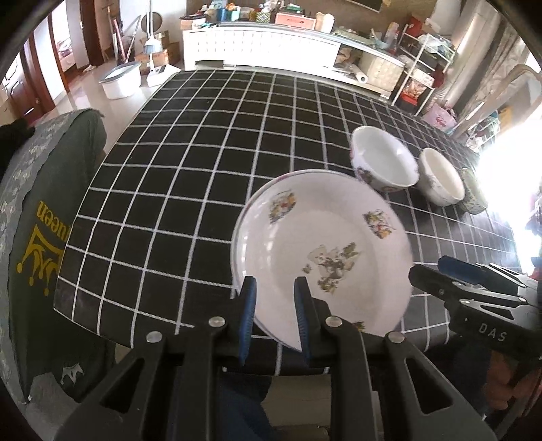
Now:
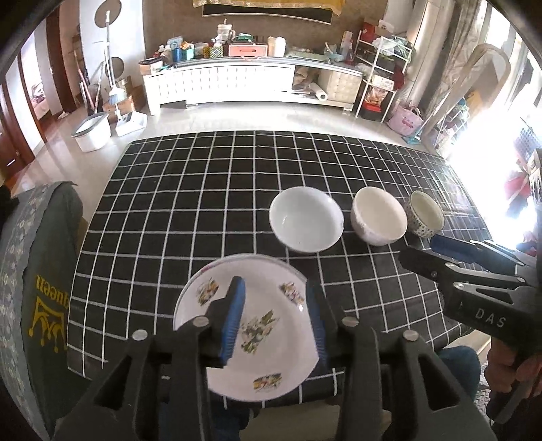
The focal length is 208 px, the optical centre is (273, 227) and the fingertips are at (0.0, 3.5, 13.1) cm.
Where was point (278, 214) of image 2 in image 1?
[357, 146]
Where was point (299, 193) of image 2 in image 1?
[374, 134]
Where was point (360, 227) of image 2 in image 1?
[428, 180]
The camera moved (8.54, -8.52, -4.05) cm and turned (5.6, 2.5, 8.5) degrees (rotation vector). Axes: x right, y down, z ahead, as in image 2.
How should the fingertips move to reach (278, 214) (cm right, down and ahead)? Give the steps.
Same point in image 1: (357, 146)
Lens distortion: too large to triangulate
Estimated depth ~ 32.1 cm
Right of the camera = (x - centre x) * depth / focal length = (278 - 273) * 32.1 / 208 = 0.8 cm
Down from the camera = (y - centre y) * depth / focal length = (214 - 227) * 32.1 / 208 = -2.0 cm
From the fingertips = (right, down, depth) - fingertips = (0.8, -2.0, 32.1) - (0.0, 3.5, 13.1) = (0.8, -5.5, 19.0) cm
Between the fingers? no
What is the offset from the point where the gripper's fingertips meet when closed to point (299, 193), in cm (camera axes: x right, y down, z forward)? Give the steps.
Same point in image 1: (374, 134)
Lens distortion: too large to triangulate
Estimated depth ~ 33.6 cm
Right of the camera = (x - centre x) * depth / focal length = (299 - 273) * 33.6 / 208 = 4.2 cm
Down from the camera = (y - centre y) * depth / focal length = (193 - 227) * 33.6 / 208 = -5.5 cm
From the fingertips = (right, down, depth) - fingertips = (4.2, -5.5, 33.6) - (0.0, 3.5, 13.1) = (4.2, -9.0, 20.5) cm
Between the fingers? no
